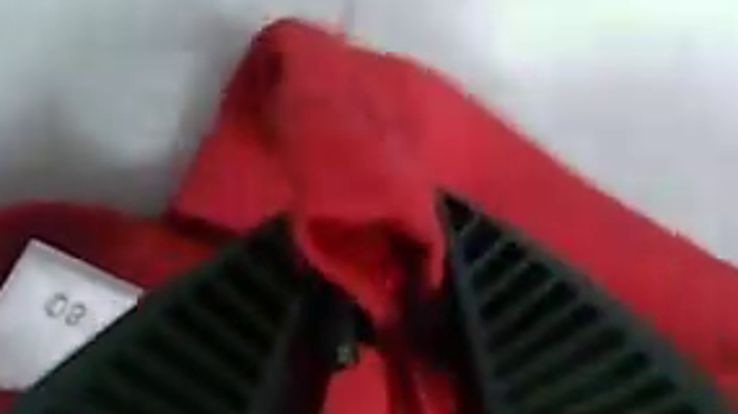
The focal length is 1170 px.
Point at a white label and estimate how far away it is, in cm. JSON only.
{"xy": [47, 311], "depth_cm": 13.5}
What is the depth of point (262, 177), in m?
0.144
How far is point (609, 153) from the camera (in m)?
0.160
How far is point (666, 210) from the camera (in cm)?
16.1
